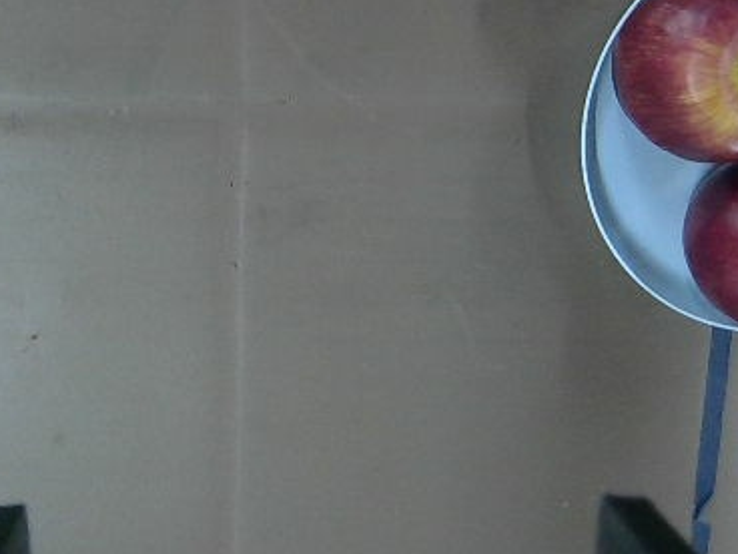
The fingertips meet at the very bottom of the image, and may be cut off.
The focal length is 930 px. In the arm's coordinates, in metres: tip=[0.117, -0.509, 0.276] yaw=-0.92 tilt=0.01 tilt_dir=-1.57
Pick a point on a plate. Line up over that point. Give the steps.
Plate: at (638, 185)
Going straight down, the gripper lands at: (261, 254)
Gap right in the picture ≈ 0.171 m
Gap up in the picture ≈ 0.030 m
Picture right, in the arm's axes = (cos(yaw), sin(yaw)) = (cos(-0.92), sin(-0.92)) = (0.606, -0.796)
Picture up, in the arm's axes = (-sin(yaw), cos(yaw)) = (0.796, 0.606)
Move = gap right × picture right + gap up × picture up = 0.171 × (0.606, -0.796) + 0.030 × (0.796, 0.606) = (0.128, -0.118) m
Goal = tip + move = (0.117, -0.509) + (0.128, -0.118) = (0.245, -0.627) m
Length of the move = √(0.128² + (-0.118)²) = 0.174 m
Lined up to begin with (within 0.02 m)? 0.174 ≥ 0.02, so no
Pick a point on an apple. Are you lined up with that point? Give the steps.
Apple: at (722, 57)
Going straight down, the gripper lands at: (261, 254)
Gap right in the picture ≈ 0.174 m
Gap up in the picture ≈ 0.085 m
Picture right, in the arm's axes = (cos(yaw), sin(yaw)) = (cos(-0.92), sin(-0.92)) = (0.606, -0.796)
Picture up, in the arm's axes = (-sin(yaw), cos(yaw)) = (0.796, 0.606)
Move = gap right × picture right + gap up × picture up = 0.174 × (0.606, -0.796) + 0.085 × (0.796, 0.606) = (0.173, -0.087) m
Goal = tip + move = (0.117, -0.509) + (0.173, -0.087) = (0.290, -0.596) m
Length of the move = √(0.173² + (-0.087)²) = 0.194 m
Lined up (within 0.02 m)? 0.194 ≥ 0.02, so no
